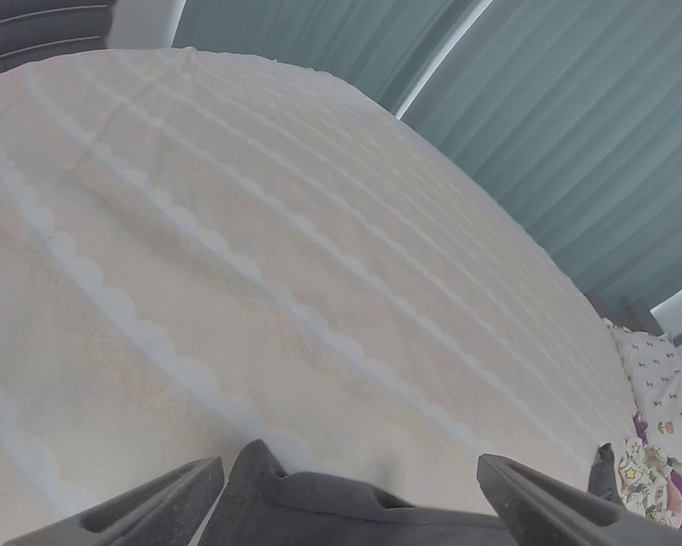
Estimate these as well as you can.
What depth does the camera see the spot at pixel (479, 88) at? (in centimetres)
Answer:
106.8 centimetres
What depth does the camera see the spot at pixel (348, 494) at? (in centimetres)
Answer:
10.2 centimetres
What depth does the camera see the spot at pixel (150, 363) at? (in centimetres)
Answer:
11.2 centimetres
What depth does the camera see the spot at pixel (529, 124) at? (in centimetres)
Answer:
105.0 centimetres
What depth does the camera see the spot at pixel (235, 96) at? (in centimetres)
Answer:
38.4 centimetres
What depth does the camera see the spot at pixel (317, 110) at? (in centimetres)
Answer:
51.8 centimetres
